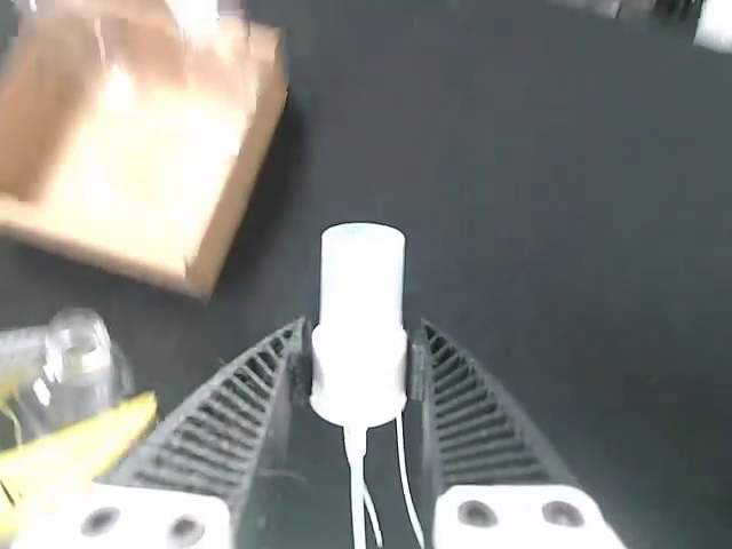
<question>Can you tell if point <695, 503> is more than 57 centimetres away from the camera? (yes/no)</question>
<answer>No.</answer>
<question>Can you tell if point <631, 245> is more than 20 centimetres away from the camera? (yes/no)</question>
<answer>Yes.</answer>
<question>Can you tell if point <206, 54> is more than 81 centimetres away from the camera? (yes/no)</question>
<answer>No.</answer>
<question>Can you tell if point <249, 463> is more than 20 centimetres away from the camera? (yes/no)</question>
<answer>No.</answer>
